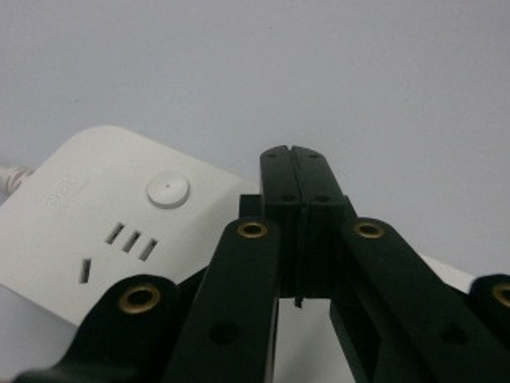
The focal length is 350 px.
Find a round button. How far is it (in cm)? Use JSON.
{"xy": [169, 184], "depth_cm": 12.3}
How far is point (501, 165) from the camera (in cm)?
18.7
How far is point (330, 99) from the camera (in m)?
0.20
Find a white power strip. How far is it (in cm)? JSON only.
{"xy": [120, 211], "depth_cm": 11.7}
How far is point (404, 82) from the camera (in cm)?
21.8
